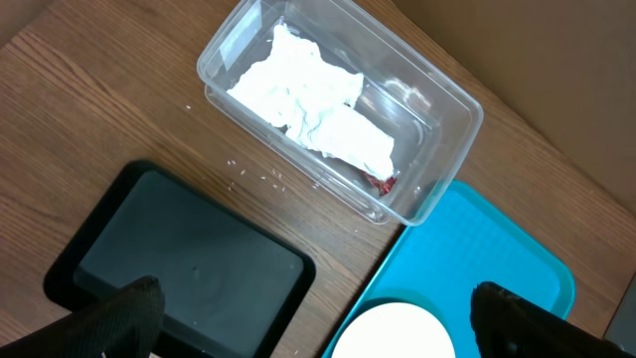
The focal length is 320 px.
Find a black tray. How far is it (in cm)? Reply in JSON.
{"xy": [157, 232], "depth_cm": 41.4}
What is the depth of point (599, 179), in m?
0.550
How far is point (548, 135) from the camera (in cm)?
54.4
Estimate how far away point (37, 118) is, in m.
0.400
